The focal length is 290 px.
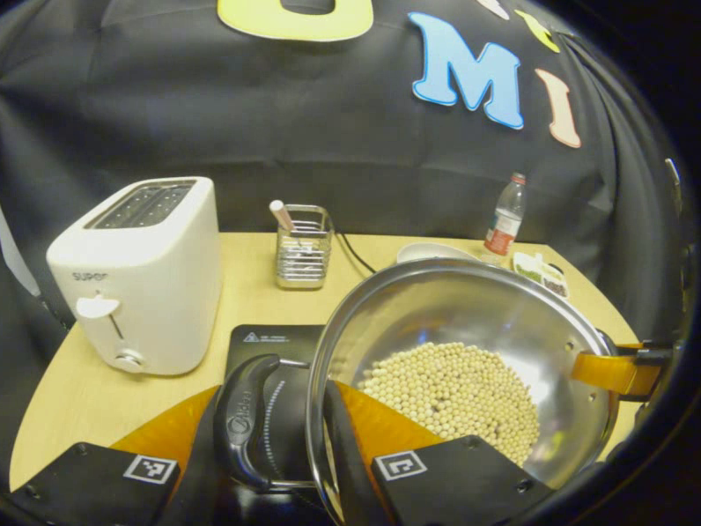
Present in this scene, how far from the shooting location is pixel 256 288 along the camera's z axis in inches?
15.99

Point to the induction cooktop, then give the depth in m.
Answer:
(297, 418), 0.179 m

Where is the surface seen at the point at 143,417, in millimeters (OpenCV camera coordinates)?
(-186, 175, 177)

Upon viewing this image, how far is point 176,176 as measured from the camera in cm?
42.4

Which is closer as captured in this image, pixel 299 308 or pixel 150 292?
pixel 150 292

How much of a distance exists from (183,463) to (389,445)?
0.07 m

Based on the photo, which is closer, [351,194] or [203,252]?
[203,252]

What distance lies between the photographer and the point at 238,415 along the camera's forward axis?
9.4 centimetres

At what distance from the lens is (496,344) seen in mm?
268

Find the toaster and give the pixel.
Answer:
(143, 274)

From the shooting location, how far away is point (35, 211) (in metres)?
0.30

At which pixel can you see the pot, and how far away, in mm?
[464, 366], 243 mm

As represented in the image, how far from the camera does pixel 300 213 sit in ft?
1.44

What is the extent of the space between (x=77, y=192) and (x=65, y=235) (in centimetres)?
36.6

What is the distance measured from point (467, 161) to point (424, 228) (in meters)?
0.22

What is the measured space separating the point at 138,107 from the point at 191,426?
0.54m

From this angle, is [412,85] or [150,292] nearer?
[150,292]

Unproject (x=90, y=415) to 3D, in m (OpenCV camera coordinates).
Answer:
(-0.242, 0.181, 0.147)

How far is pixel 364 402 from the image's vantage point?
4.75 inches

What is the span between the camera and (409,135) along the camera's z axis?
0.53 m
